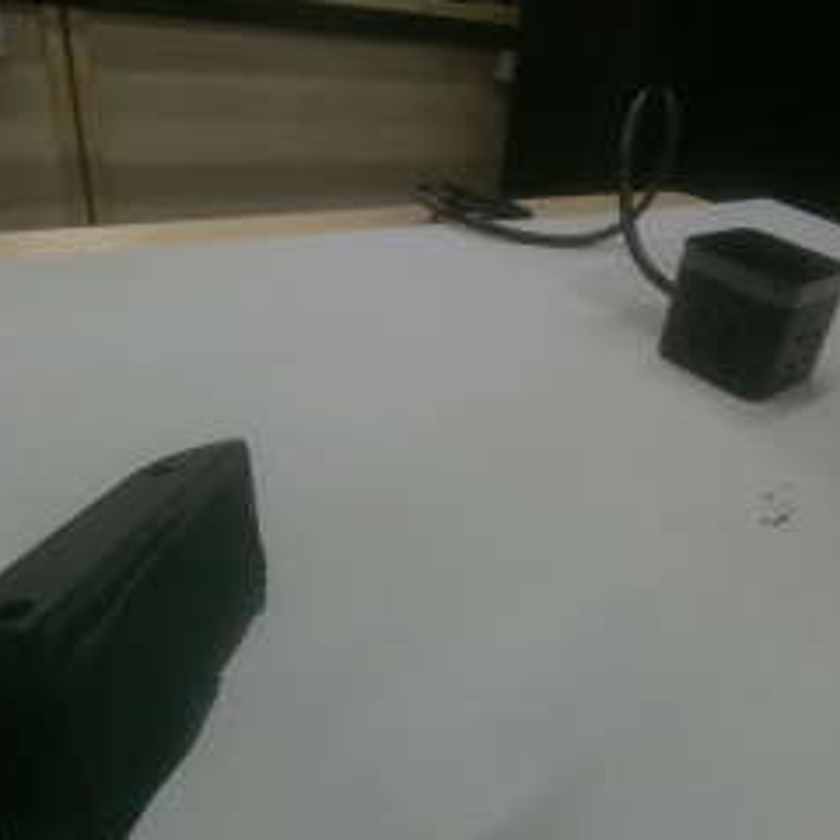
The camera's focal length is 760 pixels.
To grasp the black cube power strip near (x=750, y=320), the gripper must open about 74 millimeters.
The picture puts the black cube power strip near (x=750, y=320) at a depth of 322 millimeters.
